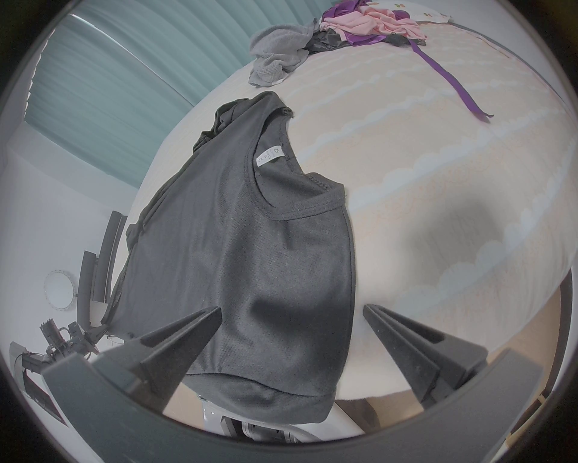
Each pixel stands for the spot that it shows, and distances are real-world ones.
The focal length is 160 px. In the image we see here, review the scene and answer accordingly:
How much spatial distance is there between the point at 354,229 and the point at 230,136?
241 millimetres

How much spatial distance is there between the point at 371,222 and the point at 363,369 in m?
0.096

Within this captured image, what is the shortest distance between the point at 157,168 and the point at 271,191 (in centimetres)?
79.3

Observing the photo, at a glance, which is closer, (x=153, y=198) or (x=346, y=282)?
(x=346, y=282)

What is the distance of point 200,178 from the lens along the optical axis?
233mm

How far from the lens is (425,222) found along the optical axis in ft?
0.262

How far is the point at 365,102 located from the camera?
133 millimetres

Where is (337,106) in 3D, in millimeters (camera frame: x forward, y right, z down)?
(150, 58, -149)

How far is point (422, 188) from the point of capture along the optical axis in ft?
0.281

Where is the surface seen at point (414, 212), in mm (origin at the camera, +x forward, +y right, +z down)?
(85, 82, -12)

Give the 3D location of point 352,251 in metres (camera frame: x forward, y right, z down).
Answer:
(0.097, 0.042, 0.013)

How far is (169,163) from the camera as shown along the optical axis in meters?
0.451

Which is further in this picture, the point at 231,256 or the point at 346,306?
the point at 231,256

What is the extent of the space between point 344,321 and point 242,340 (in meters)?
0.083

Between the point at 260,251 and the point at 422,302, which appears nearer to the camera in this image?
the point at 422,302

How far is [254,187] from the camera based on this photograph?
0.527ft

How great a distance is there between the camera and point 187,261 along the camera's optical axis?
183 mm

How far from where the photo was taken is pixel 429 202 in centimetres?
8.1

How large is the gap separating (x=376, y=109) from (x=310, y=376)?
0.242 m

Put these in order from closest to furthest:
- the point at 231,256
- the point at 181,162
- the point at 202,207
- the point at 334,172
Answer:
the point at 334,172
the point at 231,256
the point at 202,207
the point at 181,162

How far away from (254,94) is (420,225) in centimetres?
40.9

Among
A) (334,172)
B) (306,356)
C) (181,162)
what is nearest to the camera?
(306,356)

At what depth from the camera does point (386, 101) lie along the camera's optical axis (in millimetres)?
121
